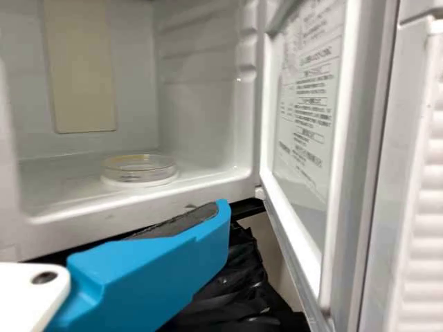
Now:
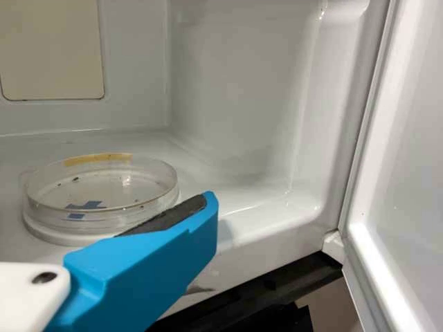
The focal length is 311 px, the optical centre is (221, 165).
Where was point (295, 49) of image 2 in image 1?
[229, 94]
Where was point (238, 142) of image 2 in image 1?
[205, 147]
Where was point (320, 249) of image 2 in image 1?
[254, 195]
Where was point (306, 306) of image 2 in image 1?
[249, 228]
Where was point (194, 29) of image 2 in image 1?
[174, 85]
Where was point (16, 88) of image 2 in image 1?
[63, 126]
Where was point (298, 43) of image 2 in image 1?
[230, 91]
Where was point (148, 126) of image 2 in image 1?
[144, 147]
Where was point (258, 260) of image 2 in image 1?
[220, 195]
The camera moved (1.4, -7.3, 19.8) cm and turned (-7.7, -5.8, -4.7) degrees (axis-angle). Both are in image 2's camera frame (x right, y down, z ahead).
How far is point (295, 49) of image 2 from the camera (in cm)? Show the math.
Match in image 1: (229, 94)
Lens distortion: small
Without the rotation = (229, 94) rotated by (7.7, 5.8, 4.7) degrees = (270, 50)
Parallax in x = 270 - 295 = -25 px
Pixels from centre = 270 - 221 = 49 px
Depth = (focal length * move right - pixels from centre * move ahead) / parallax = (311 * 1.4 - 49 * 19.8) / (-25) = (435.4 - 970.2) / (-25) = -534.8 / (-25) = 21.4 cm
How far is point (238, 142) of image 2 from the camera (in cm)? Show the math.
Match in image 1: (205, 147)
Lens distortion: small
Without the rotation = (205, 147) rotated by (7.7, 5.8, 4.7) degrees = (240, 105)
Parallax in y = 105 - 142 = -37 px
Pixels from centre = 105 - 165 = -60 px
Depth = (focal length * move down - pixels from centre * move ahead) / parallax = (311 * (-7.3) - (-60) * 19.8) / (-37) = (-2270.3 - (-1188)) / (-37) = -1082.3 / (-37) = 29.3 cm
